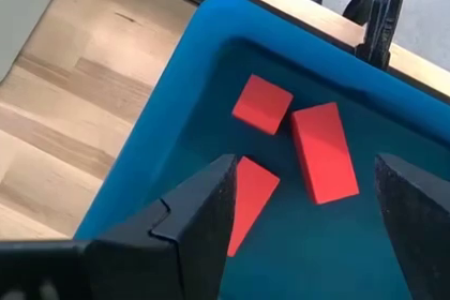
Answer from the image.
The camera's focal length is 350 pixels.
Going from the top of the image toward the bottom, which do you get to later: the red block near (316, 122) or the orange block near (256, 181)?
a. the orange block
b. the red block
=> a. the orange block
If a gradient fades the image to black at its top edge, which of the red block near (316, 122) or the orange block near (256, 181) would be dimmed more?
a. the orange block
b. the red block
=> b. the red block
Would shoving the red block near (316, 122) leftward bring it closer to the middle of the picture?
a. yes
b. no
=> a. yes
